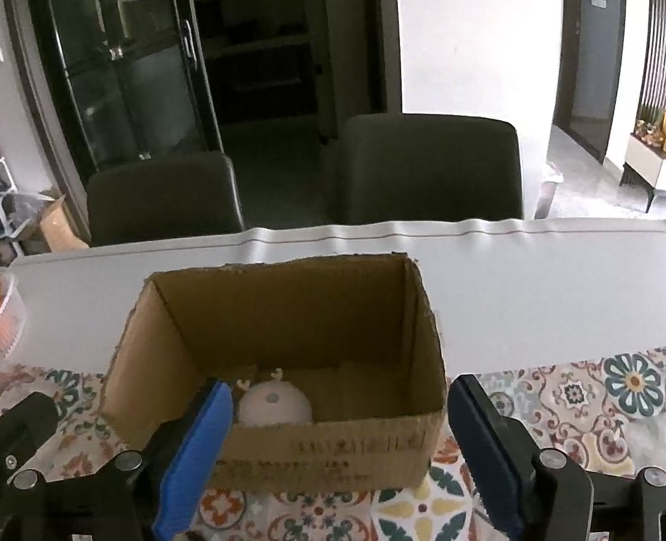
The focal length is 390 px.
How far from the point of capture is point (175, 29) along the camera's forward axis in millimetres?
1179

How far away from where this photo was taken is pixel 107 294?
555 mm

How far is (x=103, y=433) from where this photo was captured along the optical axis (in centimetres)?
36.1

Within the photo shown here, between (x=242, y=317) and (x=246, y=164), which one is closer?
(x=242, y=317)

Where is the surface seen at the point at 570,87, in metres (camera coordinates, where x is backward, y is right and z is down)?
(-2.791, 2.187, -1.719)

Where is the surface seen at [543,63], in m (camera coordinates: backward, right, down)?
(-1.115, 0.764, -0.766)

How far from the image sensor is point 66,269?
0.626 meters

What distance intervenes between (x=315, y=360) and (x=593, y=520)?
0.349 metres

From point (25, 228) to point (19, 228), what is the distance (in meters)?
0.044

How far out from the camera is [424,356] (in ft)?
0.917

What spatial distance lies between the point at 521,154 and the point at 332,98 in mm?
805

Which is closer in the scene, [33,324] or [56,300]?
[33,324]

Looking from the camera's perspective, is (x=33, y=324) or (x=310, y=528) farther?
(x=33, y=324)

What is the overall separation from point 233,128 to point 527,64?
2.540 meters

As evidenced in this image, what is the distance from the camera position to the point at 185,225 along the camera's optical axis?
682 mm

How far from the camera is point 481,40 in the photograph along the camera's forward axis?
1.090 m

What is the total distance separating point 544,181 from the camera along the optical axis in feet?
5.467

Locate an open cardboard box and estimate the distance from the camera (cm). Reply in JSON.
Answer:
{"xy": [332, 446], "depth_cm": 22.0}
